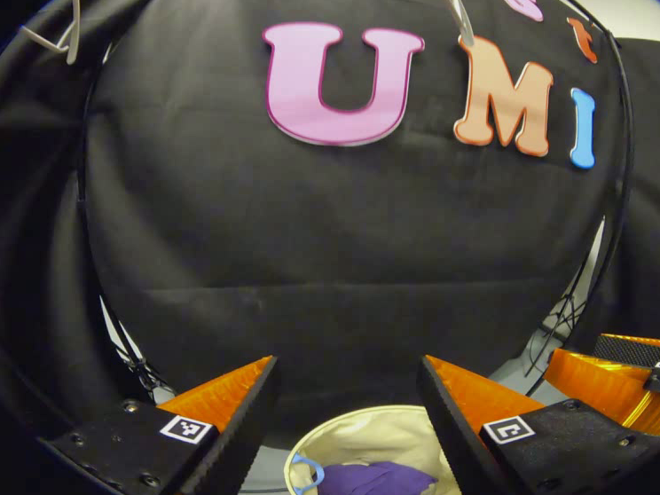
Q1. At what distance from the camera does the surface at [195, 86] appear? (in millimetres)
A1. Approximately 377 mm.

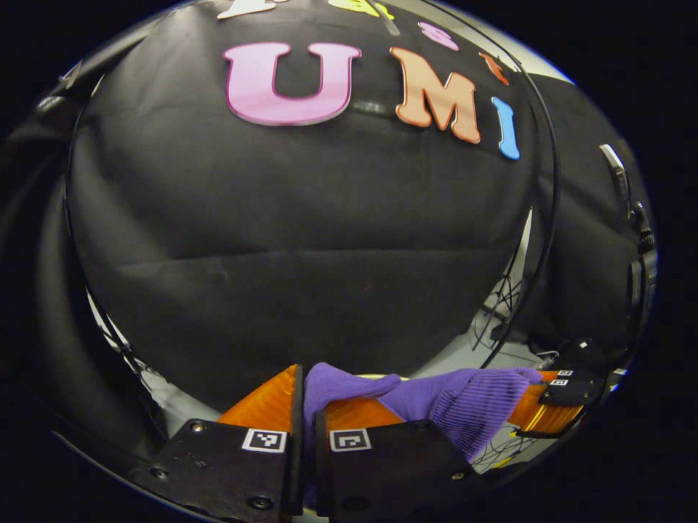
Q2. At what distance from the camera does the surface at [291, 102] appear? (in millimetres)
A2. Approximately 347 mm.

